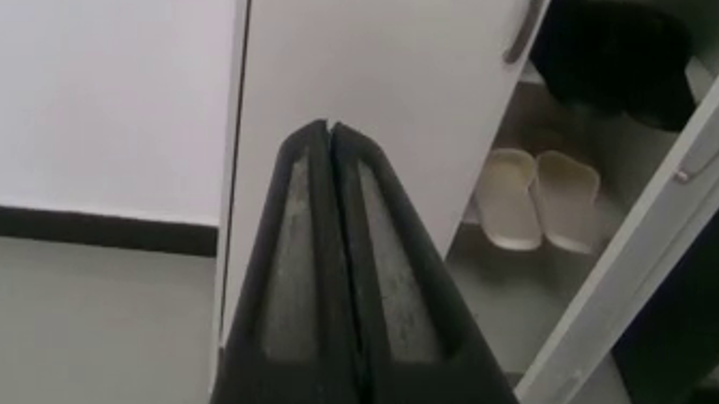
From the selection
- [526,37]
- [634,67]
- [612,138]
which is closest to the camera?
[526,37]

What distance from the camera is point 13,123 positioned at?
1.097m

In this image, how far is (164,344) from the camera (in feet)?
3.912

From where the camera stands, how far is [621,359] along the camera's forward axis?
4.347ft

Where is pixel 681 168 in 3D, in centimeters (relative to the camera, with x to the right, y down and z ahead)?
(32.9, -3.6, 76.8)

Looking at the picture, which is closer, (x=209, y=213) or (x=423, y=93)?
(x=423, y=93)

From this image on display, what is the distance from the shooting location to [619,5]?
91.0cm

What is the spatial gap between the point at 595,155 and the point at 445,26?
551mm

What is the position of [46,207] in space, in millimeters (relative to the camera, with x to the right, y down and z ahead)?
(-583, 10, 1236)

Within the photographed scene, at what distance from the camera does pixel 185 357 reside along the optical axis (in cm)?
118.6

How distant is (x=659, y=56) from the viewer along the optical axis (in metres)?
0.865

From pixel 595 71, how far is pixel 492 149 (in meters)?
0.223

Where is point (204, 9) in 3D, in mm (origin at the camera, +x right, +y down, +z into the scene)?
(-225, -278, 981)

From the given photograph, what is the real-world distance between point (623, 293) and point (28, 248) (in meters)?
1.005

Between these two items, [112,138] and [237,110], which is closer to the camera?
[237,110]

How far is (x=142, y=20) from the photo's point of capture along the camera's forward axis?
0.986 meters

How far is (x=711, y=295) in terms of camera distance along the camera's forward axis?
3.689ft

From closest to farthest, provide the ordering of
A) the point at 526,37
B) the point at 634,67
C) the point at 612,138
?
the point at 526,37 → the point at 634,67 → the point at 612,138

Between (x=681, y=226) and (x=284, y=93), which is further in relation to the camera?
(x=681, y=226)

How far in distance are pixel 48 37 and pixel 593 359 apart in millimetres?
941

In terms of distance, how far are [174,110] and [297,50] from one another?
1.634 ft

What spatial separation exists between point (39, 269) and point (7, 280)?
0.193 feet

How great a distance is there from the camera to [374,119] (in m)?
0.741
